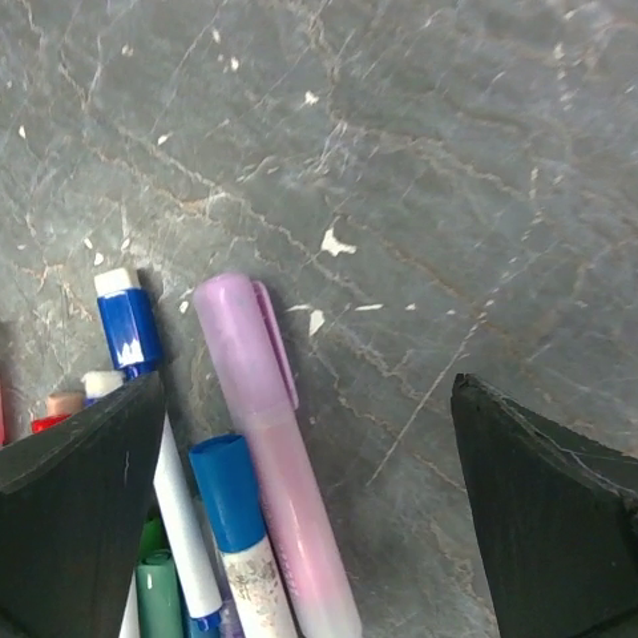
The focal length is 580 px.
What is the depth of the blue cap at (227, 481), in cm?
16.4
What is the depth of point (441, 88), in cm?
17.9
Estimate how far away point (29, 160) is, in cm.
18.3
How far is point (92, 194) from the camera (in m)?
0.183
